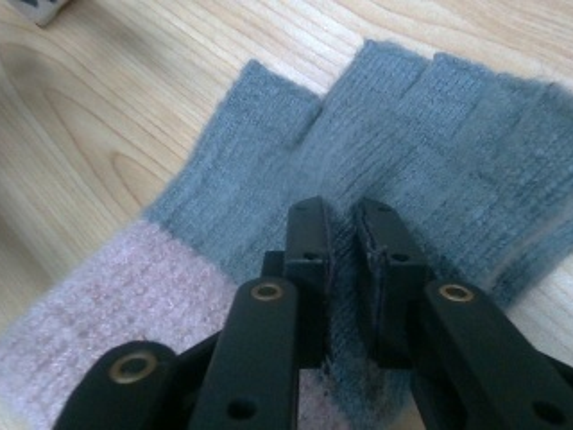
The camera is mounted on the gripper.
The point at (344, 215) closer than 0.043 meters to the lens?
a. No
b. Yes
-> a.
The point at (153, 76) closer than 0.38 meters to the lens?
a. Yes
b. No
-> a.
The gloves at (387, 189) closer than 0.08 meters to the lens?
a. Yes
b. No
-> b.
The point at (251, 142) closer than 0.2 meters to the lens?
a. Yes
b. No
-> a.
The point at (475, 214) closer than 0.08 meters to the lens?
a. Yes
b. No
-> b.
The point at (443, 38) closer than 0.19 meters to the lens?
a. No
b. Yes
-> b.
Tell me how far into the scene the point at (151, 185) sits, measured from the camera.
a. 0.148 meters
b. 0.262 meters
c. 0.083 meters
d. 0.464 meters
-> a.
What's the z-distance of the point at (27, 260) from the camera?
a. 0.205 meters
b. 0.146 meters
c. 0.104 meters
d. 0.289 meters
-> b.
